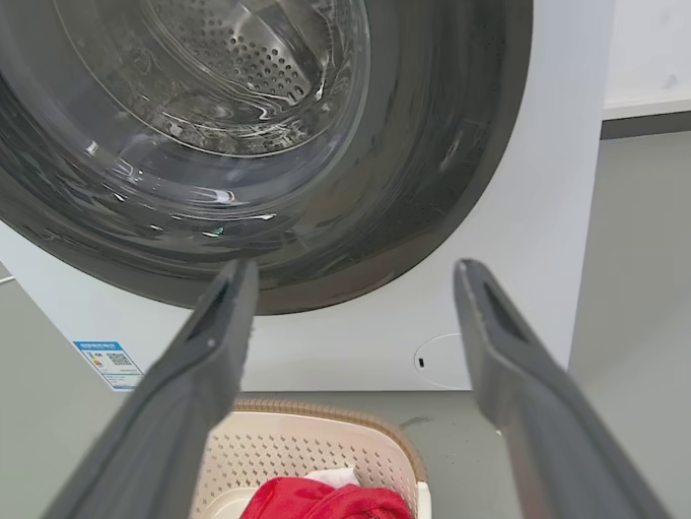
Which is farther out, the laundry basket located at column 298, row 448 or the point at column 9, row 434? Tell me briefly.
Answer: The point at column 9, row 434 sits farther back.
More than 900 mm between the camera and the point at column 26, row 165? Write 1 for yes and 0 for no.
Answer: 0
Is the camera closer to the point at column 116, row 305 than to the point at column 677, row 216? Write 1 for yes and 0 for no.
Answer: 1
is the point at column 125, row 196 further away than 600 mm from cam
Write 1 for yes and 0 for no.
Answer: 0
